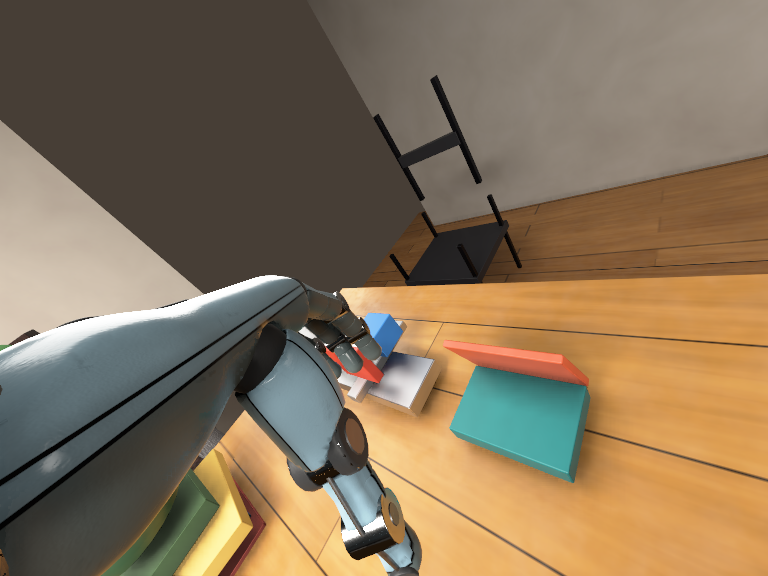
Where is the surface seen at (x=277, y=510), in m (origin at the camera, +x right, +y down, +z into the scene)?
(-0.176, 0.368, 0.500)

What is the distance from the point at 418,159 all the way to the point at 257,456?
1.436m

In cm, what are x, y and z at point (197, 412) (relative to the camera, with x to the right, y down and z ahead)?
(-3.9, 2.6, 6.3)

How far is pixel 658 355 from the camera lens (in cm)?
36.2

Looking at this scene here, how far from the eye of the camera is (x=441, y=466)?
406mm

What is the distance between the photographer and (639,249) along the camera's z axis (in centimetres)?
165.6

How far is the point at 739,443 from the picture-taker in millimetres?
276

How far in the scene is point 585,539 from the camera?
0.285 meters

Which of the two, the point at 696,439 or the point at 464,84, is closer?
the point at 696,439

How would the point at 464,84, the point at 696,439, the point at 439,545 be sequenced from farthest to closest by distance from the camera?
the point at 464,84, the point at 439,545, the point at 696,439

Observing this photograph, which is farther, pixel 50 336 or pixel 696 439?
pixel 696 439

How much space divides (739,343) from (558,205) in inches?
92.27

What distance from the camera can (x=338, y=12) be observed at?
7.368ft

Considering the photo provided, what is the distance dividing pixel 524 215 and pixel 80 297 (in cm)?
281.4

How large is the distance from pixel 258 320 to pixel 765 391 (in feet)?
1.506

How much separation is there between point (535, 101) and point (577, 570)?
96.30 inches

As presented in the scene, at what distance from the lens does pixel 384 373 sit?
1.750 feet

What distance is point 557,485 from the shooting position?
0.325 meters

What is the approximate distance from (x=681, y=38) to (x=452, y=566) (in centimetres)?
241.1

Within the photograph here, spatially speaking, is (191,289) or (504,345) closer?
(504,345)

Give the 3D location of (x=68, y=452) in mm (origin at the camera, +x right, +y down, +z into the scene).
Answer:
(-45, 24, 43)

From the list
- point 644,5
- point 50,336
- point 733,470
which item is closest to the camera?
point 50,336

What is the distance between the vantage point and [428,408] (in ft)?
1.586
